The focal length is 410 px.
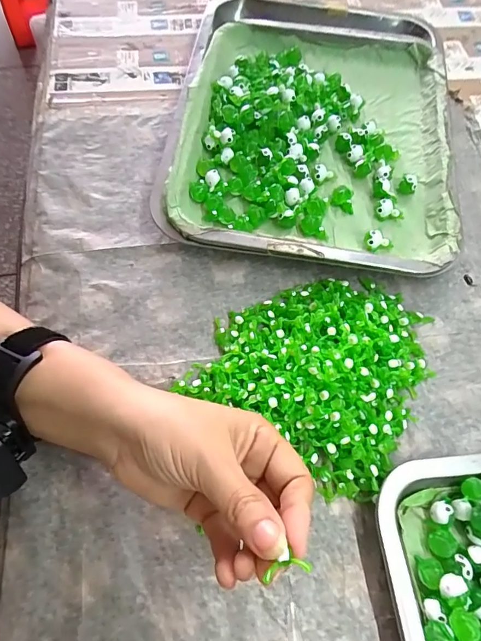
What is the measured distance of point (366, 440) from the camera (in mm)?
280

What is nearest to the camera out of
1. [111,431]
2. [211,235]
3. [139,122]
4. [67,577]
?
[111,431]

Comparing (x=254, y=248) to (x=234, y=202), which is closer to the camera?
(x=254, y=248)

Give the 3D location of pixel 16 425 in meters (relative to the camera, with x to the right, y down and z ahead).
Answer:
(-0.132, 0.062, 0.237)

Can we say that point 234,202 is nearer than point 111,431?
No

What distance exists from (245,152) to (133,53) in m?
0.204

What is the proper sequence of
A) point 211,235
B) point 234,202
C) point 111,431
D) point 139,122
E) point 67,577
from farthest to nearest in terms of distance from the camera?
point 139,122 → point 234,202 → point 211,235 → point 67,577 → point 111,431

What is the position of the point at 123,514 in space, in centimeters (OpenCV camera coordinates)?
(-7.5, 12.4, 25.9)

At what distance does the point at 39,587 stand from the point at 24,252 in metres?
0.250

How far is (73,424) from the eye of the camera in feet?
0.745

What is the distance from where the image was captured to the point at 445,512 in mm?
258

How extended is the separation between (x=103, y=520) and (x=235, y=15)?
511 mm

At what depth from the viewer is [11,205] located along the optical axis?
123.3 cm

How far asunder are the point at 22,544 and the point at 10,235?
3.866 feet

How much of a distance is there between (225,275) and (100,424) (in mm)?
168

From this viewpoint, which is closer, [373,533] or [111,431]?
[111,431]

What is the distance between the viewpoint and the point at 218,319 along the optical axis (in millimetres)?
321

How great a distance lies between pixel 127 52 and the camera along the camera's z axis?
1.497ft

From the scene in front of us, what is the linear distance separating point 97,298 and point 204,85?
23.8 cm

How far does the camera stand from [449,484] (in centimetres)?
26.8

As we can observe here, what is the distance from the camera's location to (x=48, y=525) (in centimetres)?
25.4

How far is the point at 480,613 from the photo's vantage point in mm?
239

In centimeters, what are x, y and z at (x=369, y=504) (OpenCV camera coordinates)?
(8.5, 12.2, 27.1)
